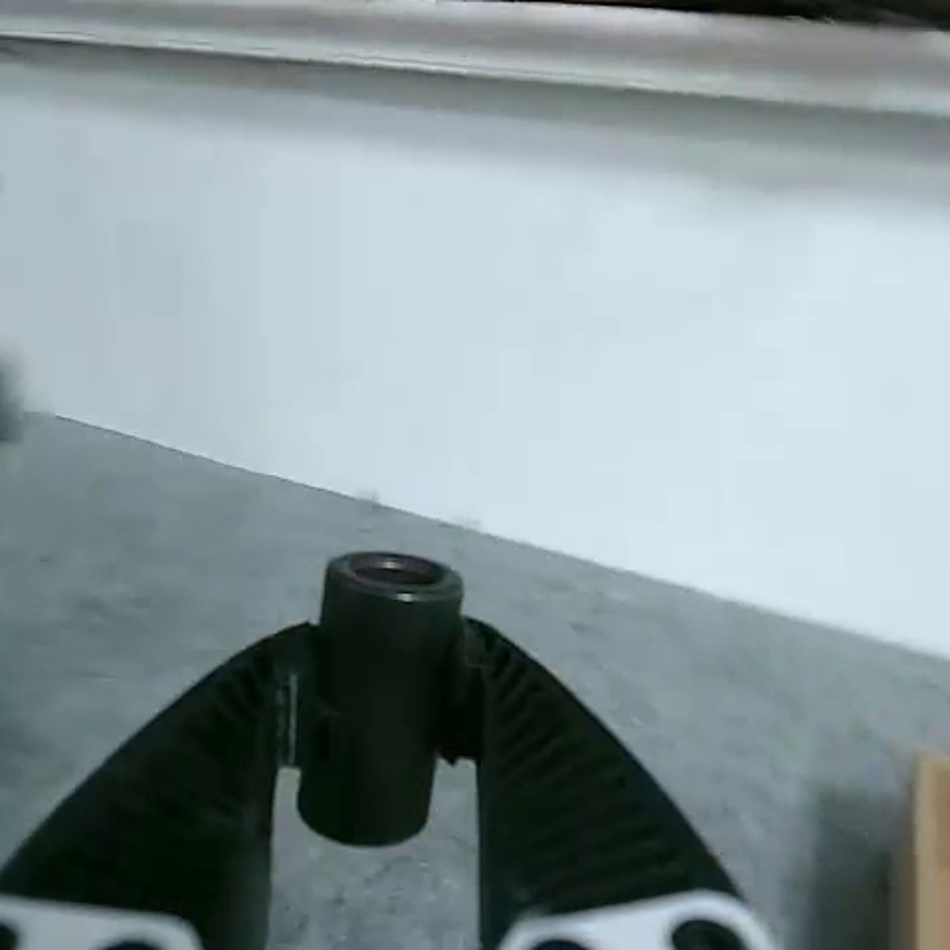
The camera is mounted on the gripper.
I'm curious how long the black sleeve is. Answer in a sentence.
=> A ruler laid along the black sleeve would read about 38 mm.
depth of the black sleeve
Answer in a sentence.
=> The camera is separated from the black sleeve by 112 mm.
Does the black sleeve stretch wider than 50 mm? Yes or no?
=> No.
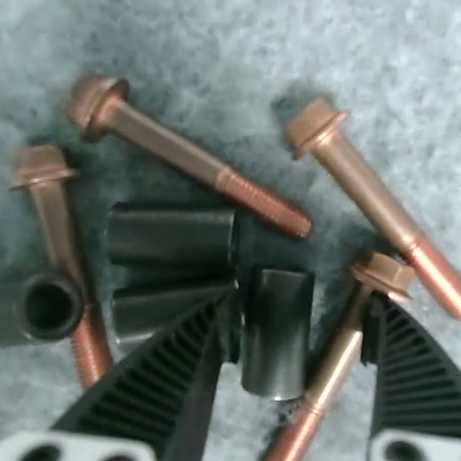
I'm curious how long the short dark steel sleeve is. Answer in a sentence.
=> A ruler laid along the short dark steel sleeve would read about 34 mm.
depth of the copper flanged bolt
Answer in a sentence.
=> The camera is separated from the copper flanged bolt by 127 mm.
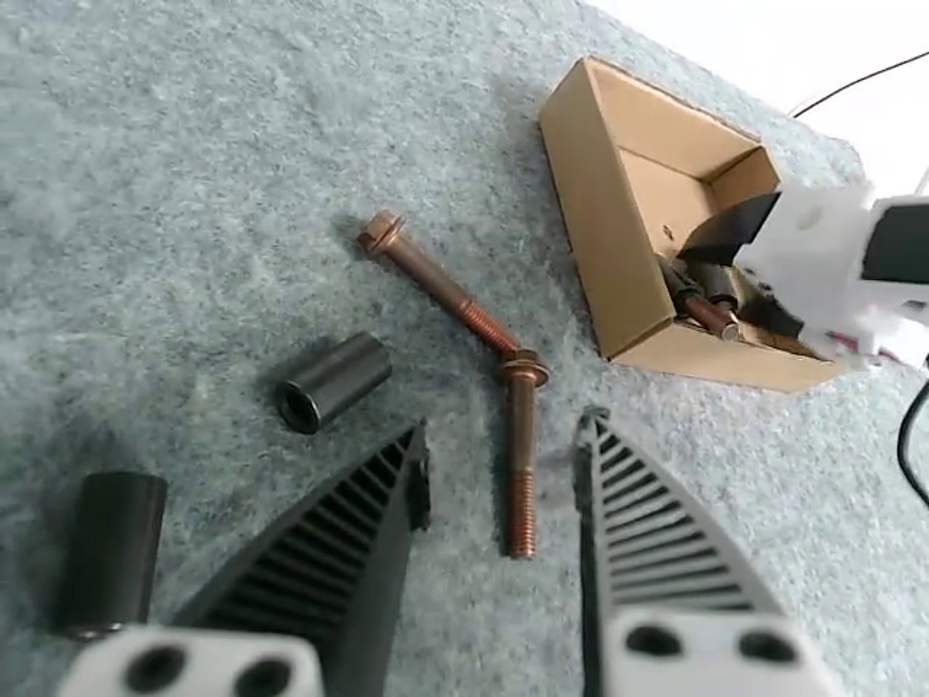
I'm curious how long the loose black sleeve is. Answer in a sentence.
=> A ruler laid along the loose black sleeve would read about 36 mm.
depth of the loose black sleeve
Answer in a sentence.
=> The camera is separated from the loose black sleeve by 186 mm.
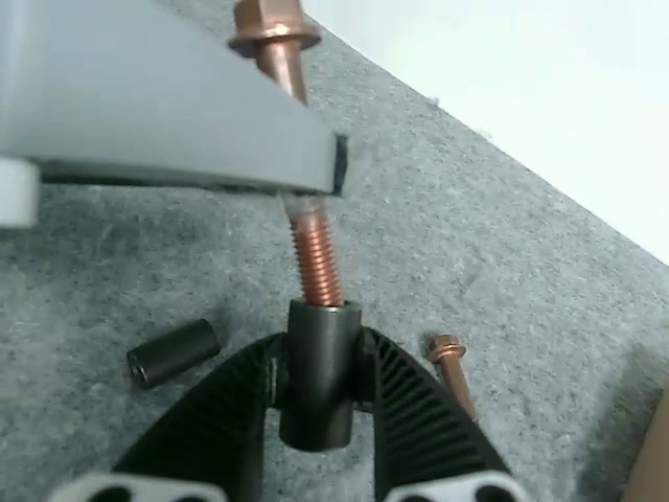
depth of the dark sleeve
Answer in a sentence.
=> The camera is separated from the dark sleeve by 194 mm.
